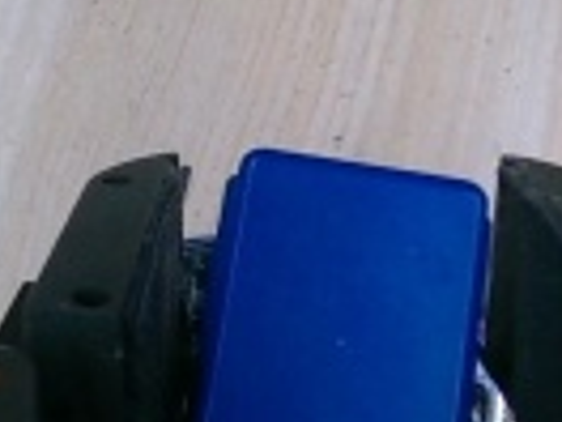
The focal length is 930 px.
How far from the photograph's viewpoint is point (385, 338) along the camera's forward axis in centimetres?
7.7

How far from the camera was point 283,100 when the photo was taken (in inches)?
5.95

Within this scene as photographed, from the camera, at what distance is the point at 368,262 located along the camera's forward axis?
0.255 feet

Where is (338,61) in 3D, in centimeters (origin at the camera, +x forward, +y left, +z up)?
(15.4, -0.9, 2.5)

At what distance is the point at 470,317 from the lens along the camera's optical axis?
0.248ft

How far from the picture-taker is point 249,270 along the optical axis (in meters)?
0.076

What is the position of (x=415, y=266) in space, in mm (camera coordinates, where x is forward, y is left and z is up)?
(77, -11, -5)

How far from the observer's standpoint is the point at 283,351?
76 millimetres

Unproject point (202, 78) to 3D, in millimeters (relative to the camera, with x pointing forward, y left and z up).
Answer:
(152, 13, 22)

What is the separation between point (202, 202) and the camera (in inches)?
5.73

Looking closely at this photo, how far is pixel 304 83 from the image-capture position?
0.500 feet

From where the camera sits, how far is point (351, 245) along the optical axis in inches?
3.04
